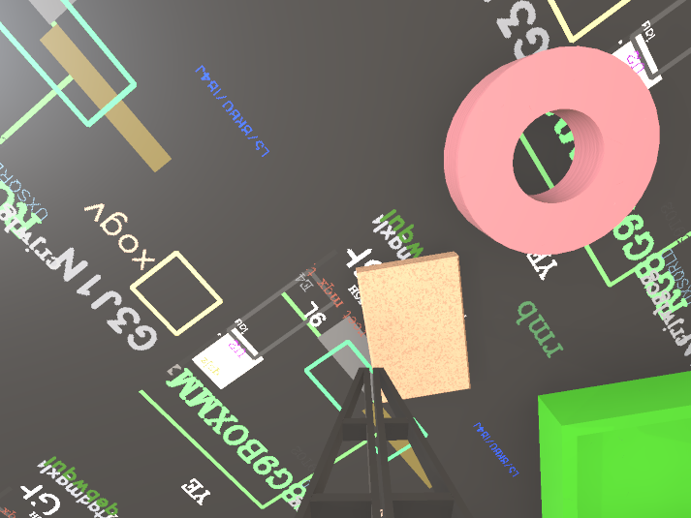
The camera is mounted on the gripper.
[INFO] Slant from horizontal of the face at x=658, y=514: 0 degrees
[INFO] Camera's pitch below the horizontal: 73 degrees
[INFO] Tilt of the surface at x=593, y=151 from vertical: 0 degrees
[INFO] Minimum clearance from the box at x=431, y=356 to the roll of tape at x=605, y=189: 1.3 cm
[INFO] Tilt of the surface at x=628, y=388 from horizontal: 90 degrees
